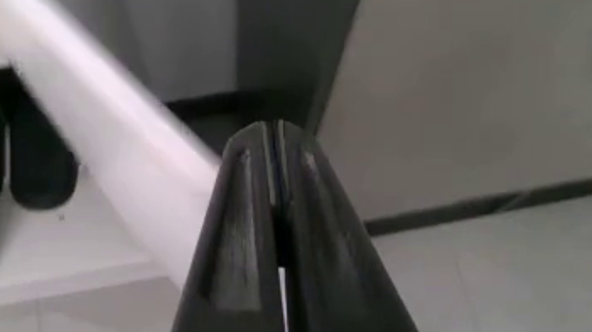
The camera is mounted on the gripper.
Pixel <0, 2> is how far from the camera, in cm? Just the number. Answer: 20.7
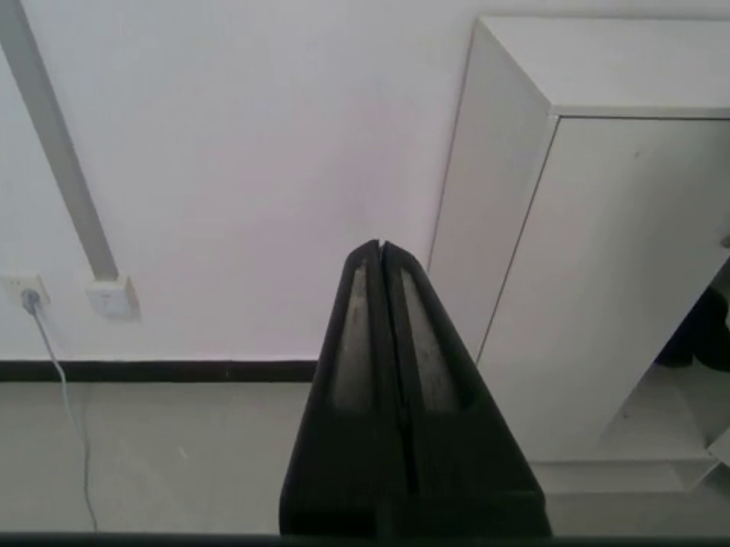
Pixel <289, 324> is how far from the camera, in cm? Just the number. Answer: 108.7
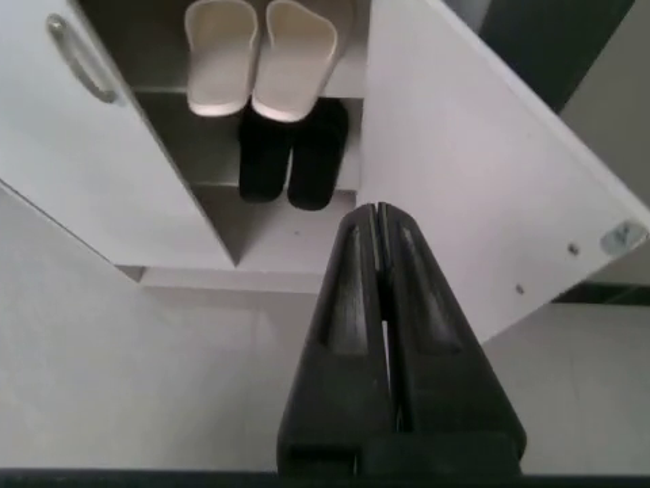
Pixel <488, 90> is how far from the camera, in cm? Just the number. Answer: 30.8
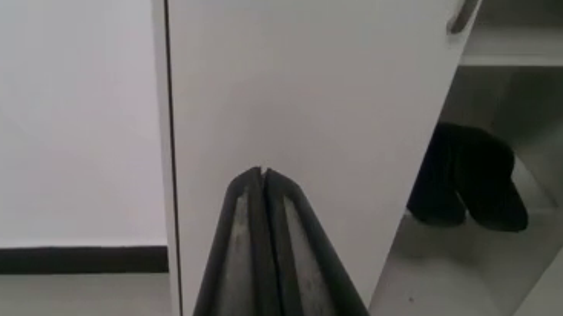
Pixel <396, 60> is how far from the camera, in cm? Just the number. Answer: 49.1
